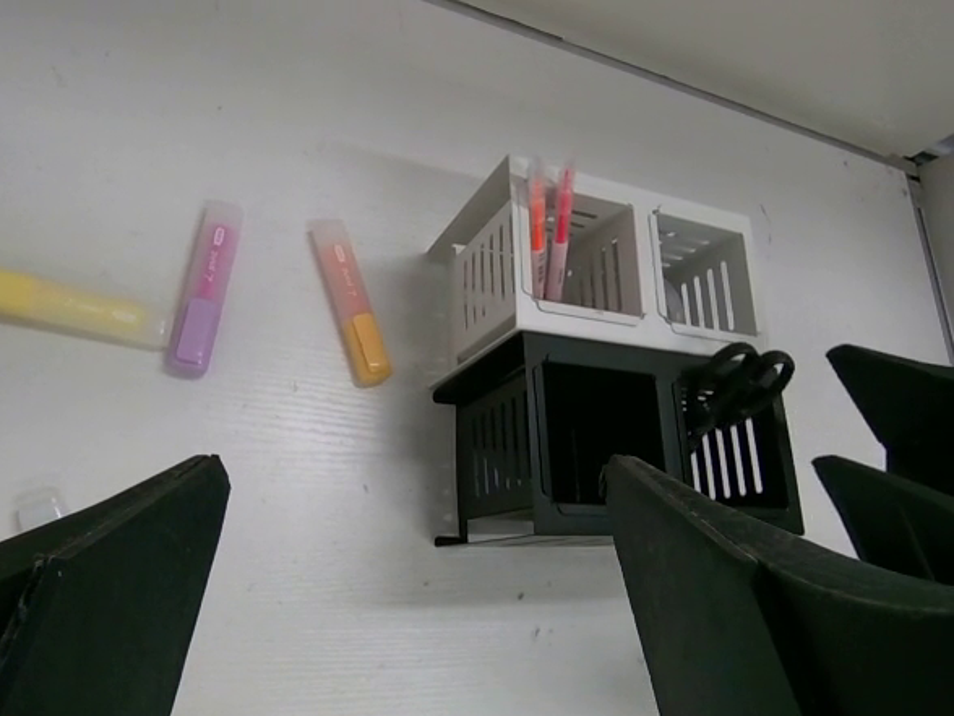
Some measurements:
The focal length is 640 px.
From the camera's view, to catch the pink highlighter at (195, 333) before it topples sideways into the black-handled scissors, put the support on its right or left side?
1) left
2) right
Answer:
2
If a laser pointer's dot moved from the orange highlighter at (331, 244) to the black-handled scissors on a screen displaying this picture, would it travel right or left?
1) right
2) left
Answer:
1
